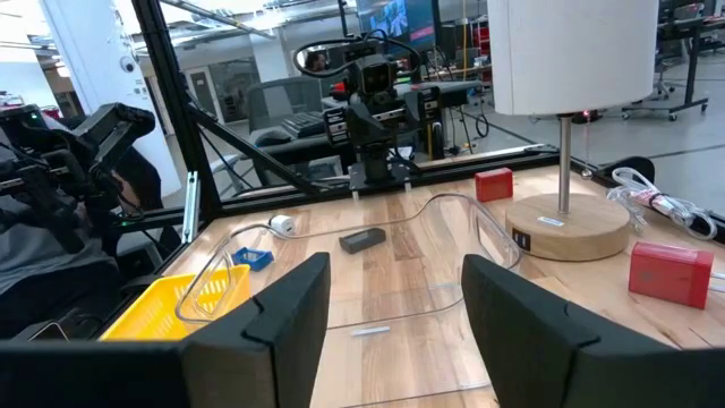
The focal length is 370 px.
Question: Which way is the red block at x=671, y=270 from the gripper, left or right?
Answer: right

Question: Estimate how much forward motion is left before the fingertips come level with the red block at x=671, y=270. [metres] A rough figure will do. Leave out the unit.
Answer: 0.19

